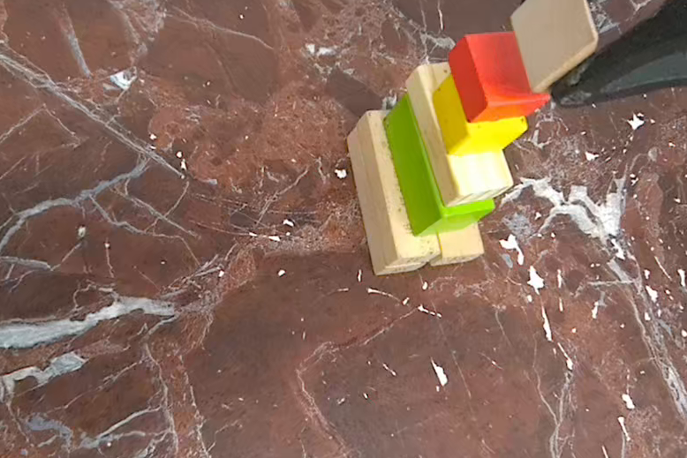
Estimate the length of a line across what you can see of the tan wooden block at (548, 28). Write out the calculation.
Actual span ≈ 2.5 cm
Edge pixels: (516, 39), (591, 14)
Apparent span = √((591 - 516)² + (39 - 14)²) = 79 px
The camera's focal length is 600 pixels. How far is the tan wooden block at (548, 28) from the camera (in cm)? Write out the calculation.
Distance from the camera = focal length · actual span / apparent span = 600 · 2.5 / 79 = 19.0 cm
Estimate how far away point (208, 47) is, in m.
0.327
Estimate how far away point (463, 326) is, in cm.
32.4
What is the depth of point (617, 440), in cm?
33.1
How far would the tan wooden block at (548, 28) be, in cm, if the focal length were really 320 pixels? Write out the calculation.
Distance from the camera = focal length · actual span / apparent span = 320 · 2.5 / 79 = 10.1 cm
